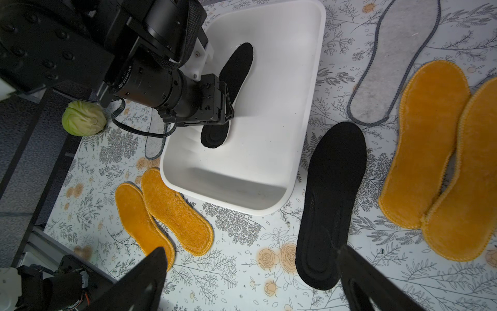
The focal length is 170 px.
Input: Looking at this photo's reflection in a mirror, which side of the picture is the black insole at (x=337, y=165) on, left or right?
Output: left
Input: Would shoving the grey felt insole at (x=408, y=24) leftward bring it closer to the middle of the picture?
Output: yes
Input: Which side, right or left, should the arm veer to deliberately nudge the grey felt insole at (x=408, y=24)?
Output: right
